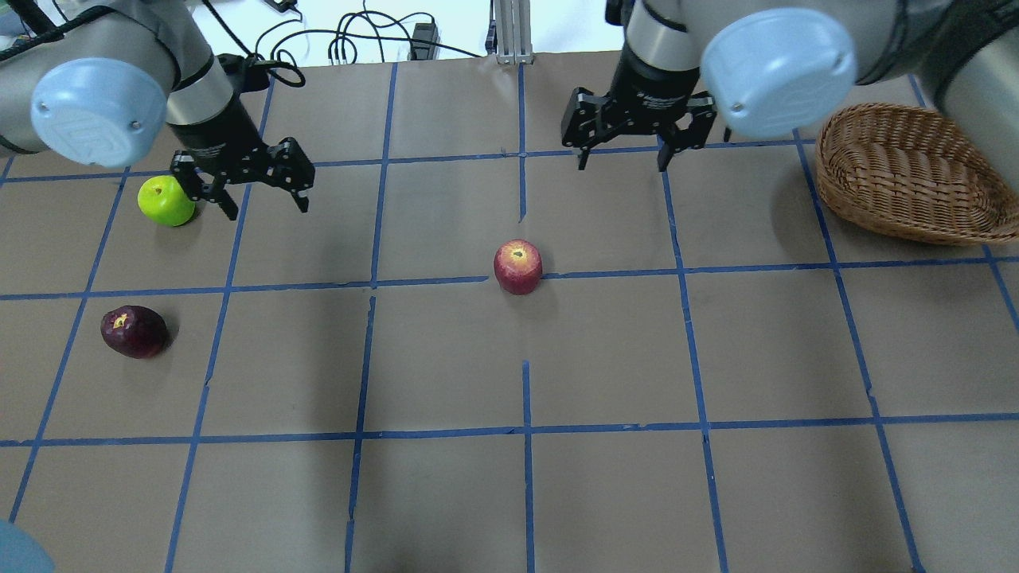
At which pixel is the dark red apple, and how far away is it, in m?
(138, 332), 0.806 m
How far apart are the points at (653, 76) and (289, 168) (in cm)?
42.0
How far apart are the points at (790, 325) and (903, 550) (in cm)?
31.4
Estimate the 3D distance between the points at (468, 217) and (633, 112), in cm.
46.7
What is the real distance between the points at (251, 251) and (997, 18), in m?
0.951
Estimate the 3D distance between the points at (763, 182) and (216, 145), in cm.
81.2
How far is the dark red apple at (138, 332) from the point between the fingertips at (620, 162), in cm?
71.8
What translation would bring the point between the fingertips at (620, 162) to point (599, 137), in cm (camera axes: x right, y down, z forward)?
-3.5, -1.1, -6.7
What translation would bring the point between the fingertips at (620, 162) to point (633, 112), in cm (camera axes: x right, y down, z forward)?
-1.3, -1.8, -12.5
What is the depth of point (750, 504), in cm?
73.4
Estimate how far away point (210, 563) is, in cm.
74.0
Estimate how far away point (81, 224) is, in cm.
98.5
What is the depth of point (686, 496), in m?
0.740
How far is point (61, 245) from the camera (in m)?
0.962
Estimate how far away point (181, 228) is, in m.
0.951
